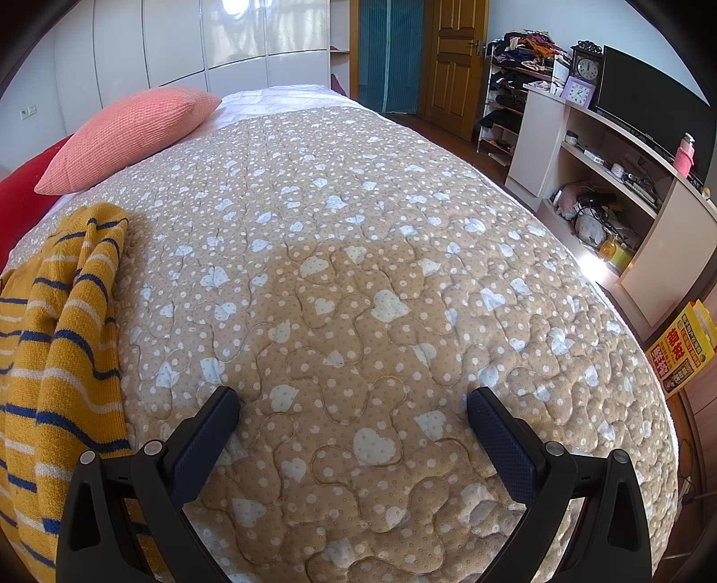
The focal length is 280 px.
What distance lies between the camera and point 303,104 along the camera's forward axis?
492 mm

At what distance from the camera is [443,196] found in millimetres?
211

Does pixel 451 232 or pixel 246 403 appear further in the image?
pixel 451 232

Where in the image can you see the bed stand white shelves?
[596, 189]

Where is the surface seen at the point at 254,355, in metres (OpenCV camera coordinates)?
(-0.052, 0.023, 0.135)

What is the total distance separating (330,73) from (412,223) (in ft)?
6.085

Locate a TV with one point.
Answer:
(649, 98)

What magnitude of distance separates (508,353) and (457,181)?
174 millimetres

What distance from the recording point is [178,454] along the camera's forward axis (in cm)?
6.5

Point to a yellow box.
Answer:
[681,350]

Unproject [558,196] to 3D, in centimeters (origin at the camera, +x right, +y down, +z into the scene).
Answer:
(101.6, -56.7, 101.5)

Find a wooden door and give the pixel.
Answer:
(453, 58)

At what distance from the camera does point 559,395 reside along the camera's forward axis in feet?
0.383

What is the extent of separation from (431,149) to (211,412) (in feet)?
1.072

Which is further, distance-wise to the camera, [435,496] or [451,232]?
[451,232]

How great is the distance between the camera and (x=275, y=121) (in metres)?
0.383

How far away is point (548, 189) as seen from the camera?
105.9cm

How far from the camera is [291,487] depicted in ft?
0.316

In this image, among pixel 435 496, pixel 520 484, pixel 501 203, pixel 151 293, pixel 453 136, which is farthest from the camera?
pixel 453 136

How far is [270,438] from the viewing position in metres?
0.110

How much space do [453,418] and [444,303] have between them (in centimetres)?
6.5
